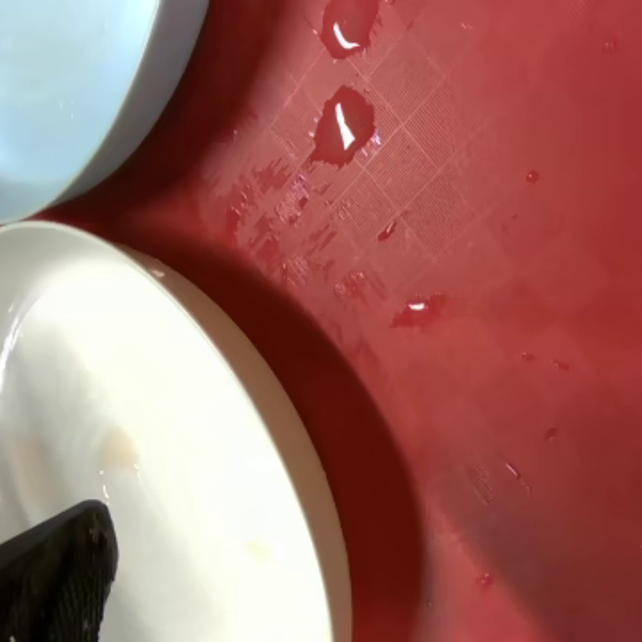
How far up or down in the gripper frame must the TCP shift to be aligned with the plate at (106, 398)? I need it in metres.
0.026 m down

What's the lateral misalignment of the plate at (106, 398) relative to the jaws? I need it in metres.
0.090 m to the left

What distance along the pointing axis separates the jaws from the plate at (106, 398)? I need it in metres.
Roughly 0.080 m

